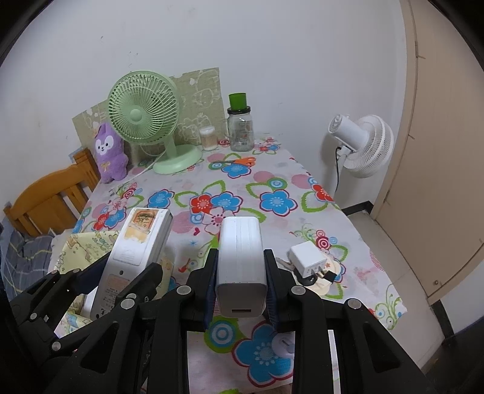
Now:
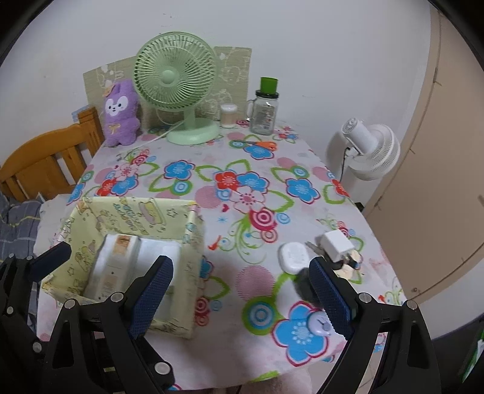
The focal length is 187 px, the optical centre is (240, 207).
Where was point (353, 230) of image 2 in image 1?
[334, 237]
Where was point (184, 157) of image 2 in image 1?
[166, 186]
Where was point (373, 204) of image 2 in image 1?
[382, 200]
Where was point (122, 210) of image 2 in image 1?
[99, 243]
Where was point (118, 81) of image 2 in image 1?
[103, 122]
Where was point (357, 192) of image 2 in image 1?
[364, 191]
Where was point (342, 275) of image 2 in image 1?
[315, 290]
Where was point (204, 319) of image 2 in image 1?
hidden
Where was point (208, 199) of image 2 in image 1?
[182, 224]
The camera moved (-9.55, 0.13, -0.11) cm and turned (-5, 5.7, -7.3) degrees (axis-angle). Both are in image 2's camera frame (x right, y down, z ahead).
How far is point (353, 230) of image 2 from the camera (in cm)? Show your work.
Match in image 1: (334, 237)
Lens distortion: too large to triangulate
Depth ≈ 33.1 cm
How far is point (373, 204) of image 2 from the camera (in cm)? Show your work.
Match in image 1: (382, 200)
Lens distortion: too large to triangulate
Depth ≈ 117.0 cm
